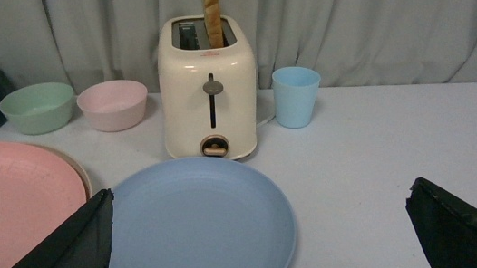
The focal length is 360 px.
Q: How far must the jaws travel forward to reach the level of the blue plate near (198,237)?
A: Roughly 204mm ahead of the tips.
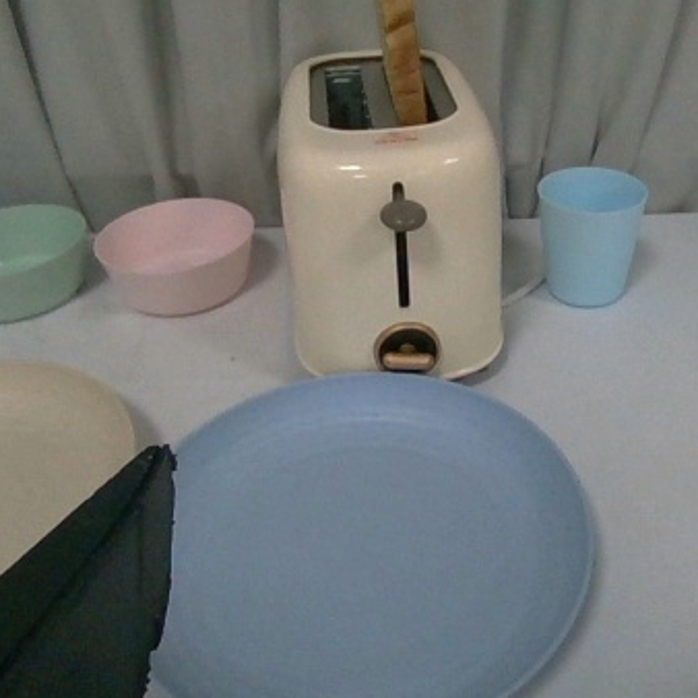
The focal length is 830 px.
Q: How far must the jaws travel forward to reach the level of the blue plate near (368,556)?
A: Roughly 205mm ahead of the tips.
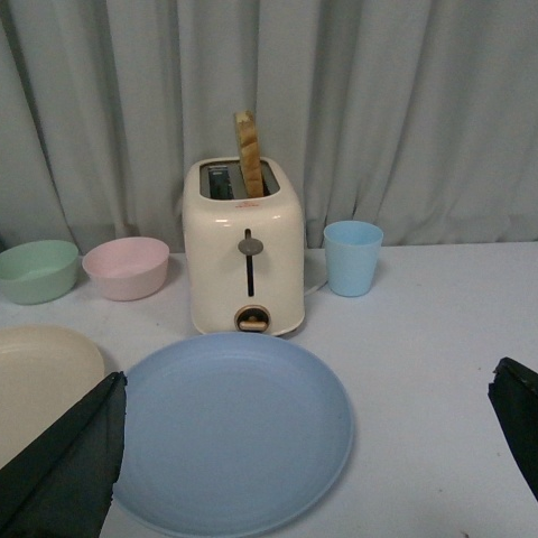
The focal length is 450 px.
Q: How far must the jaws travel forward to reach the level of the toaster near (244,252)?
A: Roughly 311mm ahead of the tips.
